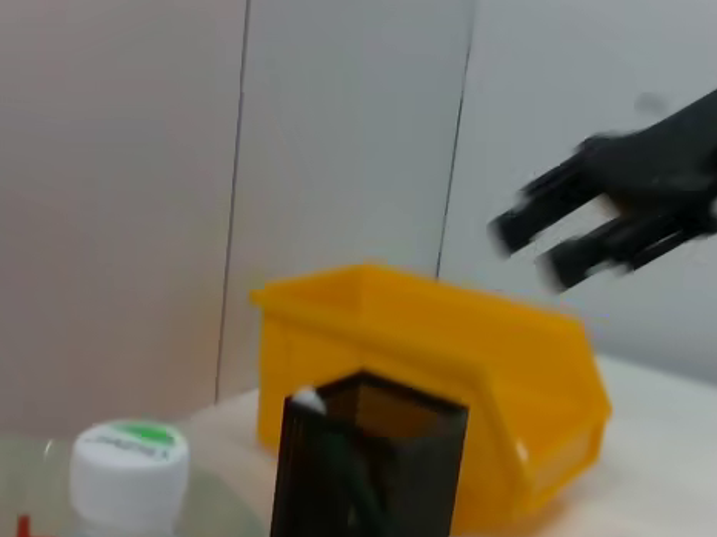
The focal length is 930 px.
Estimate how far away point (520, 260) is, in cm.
103.3
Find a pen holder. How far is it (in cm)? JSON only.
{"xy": [371, 448], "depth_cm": 45.1}
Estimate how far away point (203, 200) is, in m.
0.660
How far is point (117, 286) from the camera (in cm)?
60.5
